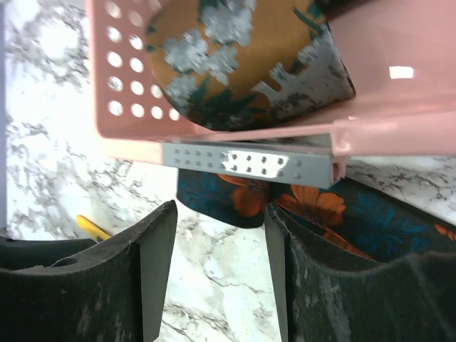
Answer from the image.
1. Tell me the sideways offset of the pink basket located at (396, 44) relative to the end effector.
Right by 9.0 centimeters
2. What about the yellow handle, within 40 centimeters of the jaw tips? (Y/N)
Y
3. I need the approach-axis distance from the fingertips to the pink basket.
5.8 centimeters
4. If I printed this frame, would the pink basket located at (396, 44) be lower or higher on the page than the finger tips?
Higher
